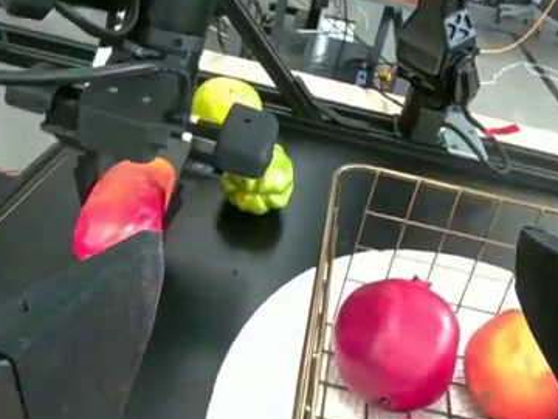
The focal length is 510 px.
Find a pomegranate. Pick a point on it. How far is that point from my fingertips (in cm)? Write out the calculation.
Where the fingertips would meet: pixel (350, 255), depth: about 10.9 cm
Pomegranate: pixel (394, 323), depth: about 30.0 cm
Ahead = object depth - fingertip depth = 30.0 - 10.9 = 19.1 cm
Right of the fingertips: about 4.5 cm
Down from the fingertips: about 7.3 cm
Total distance = sqrt(ahead^2 + right^2 + down^2) = sqrt(19.1^2 + 4.5^2 + 7.3^2) = 20.9 cm
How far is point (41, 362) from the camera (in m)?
0.064
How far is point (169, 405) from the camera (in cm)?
30.3
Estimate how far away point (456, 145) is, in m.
0.620
